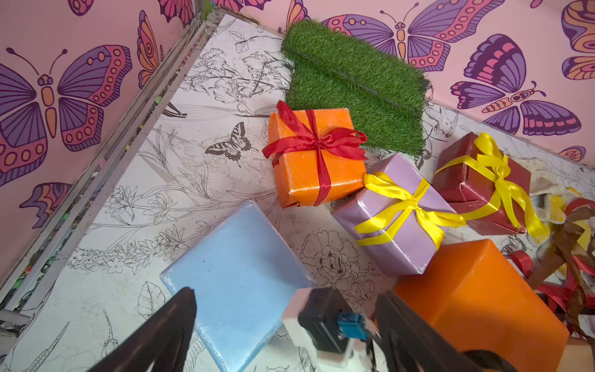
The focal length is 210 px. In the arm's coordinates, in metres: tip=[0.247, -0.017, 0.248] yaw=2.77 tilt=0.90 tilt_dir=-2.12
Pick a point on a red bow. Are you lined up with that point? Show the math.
Red bow: at (317, 141)
Spot straight below the gripper: (256, 288)
Error right in the image ≈ 0.081 m
Error up in the image ≈ 0.191 m
Image right, in the arm's axes = (cos(yaw), sin(yaw)) = (cos(2.77), sin(2.77)) = (-0.932, 0.363)
Image up, in the arm's axes = (-sin(yaw), cos(yaw)) = (-0.363, -0.932)
Move = error right × image right + error up × image up = 0.081 × (-0.932, 0.363) + 0.191 × (-0.363, -0.932) = (-0.145, -0.149) m
Target = tip + move = (0.247, -0.017) + (-0.145, -0.149) = (0.102, -0.166) m
Length of the move = √((-0.145)² + (-0.149)²) = 0.208 m
Lined up (within 0.02 m)? 0.208 ≥ 0.02, so no
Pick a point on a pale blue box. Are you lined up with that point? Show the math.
Pale blue box: at (239, 274)
Spot straight below the gripper: (256, 288)
Error right in the image ≈ -0.021 m
Error up in the image ≈ 0.013 m
Image right, in the arm's axes = (cos(yaw), sin(yaw)) = (cos(2.77), sin(2.77)) = (-0.932, 0.363)
Image up, in the arm's axes = (-sin(yaw), cos(yaw)) = (-0.363, -0.932)
Move = error right × image right + error up × image up = -0.021 × (-0.932, 0.363) + 0.013 × (-0.363, -0.932) = (0.015, -0.020) m
Target = tip + move = (0.247, -0.017) + (0.015, -0.020) = (0.262, -0.037) m
Length of the move = √(0.015² + (-0.020)²) = 0.025 m
Lined up (within 0.02 m)? 0.025 ≥ 0.02, so no
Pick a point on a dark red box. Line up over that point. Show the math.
Dark red box: at (473, 193)
Spot straight below the gripper: (256, 288)
Error right in the image ≈ 0.367 m
Error up in the image ≈ 0.137 m
Image right, in the arm's axes = (cos(yaw), sin(yaw)) = (cos(2.77), sin(2.77)) = (-0.932, 0.363)
Image up, in the arm's axes = (-sin(yaw), cos(yaw)) = (-0.363, -0.932)
Move = error right × image right + error up × image up = 0.367 × (-0.932, 0.363) + 0.137 × (-0.363, -0.932) = (-0.392, 0.006) m
Target = tip + move = (0.247, -0.017) + (-0.392, 0.006) = (-0.145, -0.011) m
Length of the move = √((-0.392)² + 0.006²) = 0.392 m
Lined up to begin with (within 0.02 m)? 0.392 ≥ 0.02, so no
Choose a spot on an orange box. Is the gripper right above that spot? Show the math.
Orange box: at (309, 181)
Spot straight below the gripper: (256, 288)
Error right in the image ≈ 0.067 m
Error up in the image ≈ 0.130 m
Image right, in the arm's axes = (cos(yaw), sin(yaw)) = (cos(2.77), sin(2.77)) = (-0.932, 0.363)
Image up, in the arm's axes = (-sin(yaw), cos(yaw)) = (-0.363, -0.932)
Move = error right × image right + error up × image up = 0.067 × (-0.932, 0.363) + 0.130 × (-0.363, -0.932) = (-0.110, -0.097) m
Target = tip + move = (0.247, -0.017) + (-0.110, -0.097) = (0.137, -0.114) m
Length of the move = √((-0.110)² + (-0.097)²) = 0.147 m
Lined up (within 0.02 m)? 0.147 ≥ 0.02, so no
